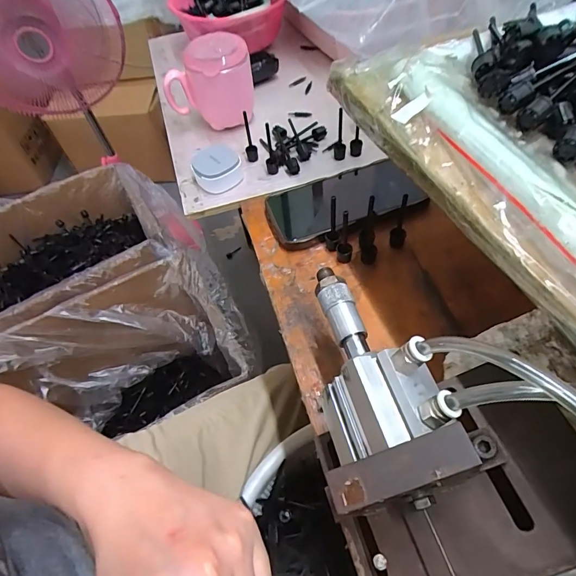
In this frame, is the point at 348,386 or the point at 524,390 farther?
the point at 348,386

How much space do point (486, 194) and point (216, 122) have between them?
0.41 metres

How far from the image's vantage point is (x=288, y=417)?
1.556 feet

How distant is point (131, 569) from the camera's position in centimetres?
18.6

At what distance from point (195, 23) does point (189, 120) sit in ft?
0.52

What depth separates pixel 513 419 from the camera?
0.757ft

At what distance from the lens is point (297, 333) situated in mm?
339

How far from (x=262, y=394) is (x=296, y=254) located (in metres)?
0.19

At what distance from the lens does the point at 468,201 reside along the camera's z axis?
0.21m

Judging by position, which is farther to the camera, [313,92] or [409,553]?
[313,92]

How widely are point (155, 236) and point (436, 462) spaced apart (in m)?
0.75

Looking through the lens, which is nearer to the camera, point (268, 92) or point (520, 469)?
point (520, 469)

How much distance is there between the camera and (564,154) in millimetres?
211

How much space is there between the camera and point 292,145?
479mm

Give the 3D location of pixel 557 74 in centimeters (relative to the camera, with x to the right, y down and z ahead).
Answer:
(16.7, -13.2, 23.9)

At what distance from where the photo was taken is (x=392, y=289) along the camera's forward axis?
1.177 feet

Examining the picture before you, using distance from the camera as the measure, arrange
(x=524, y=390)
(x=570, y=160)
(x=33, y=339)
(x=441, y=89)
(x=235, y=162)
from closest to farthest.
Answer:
(x=524, y=390) < (x=570, y=160) < (x=441, y=89) < (x=235, y=162) < (x=33, y=339)

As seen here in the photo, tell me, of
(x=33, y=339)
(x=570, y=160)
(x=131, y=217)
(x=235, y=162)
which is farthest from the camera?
(x=131, y=217)

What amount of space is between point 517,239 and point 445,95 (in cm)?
11.5

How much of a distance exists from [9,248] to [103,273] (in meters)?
0.38

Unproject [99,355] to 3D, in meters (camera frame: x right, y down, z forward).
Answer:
(-0.394, 0.140, 0.804)

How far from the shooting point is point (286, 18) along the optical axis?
1.985ft

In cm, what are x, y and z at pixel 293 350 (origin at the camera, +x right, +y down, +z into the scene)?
(0.4, 5.4, 33.1)
